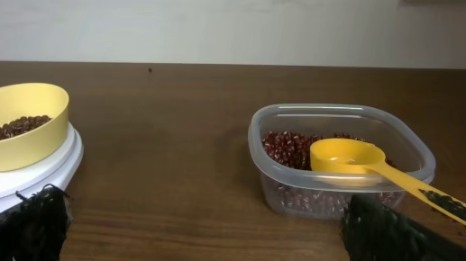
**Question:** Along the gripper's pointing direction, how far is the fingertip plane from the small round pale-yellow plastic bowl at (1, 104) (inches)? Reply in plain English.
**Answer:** The small round pale-yellow plastic bowl at (1, 104): 9.4 inches.

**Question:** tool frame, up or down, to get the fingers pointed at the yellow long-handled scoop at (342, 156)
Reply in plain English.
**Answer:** For pointing at the yellow long-handled scoop at (342, 156), the required vertical shift in the tool frame is down.

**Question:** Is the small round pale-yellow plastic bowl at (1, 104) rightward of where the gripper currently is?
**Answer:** no

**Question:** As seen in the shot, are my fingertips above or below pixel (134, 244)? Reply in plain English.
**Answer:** In the shot, the fingertips are above pixel (134, 244).

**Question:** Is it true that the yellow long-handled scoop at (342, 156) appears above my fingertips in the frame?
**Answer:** Yes.

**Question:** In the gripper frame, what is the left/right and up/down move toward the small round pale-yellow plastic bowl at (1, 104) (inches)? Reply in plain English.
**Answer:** The alignment correction needed for the small round pale-yellow plastic bowl at (1, 104) in the tool frame is 9.8 inches to the left and 3.1 inches down.

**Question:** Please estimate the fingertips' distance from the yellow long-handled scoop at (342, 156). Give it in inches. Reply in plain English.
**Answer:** roughly 8.8 inches

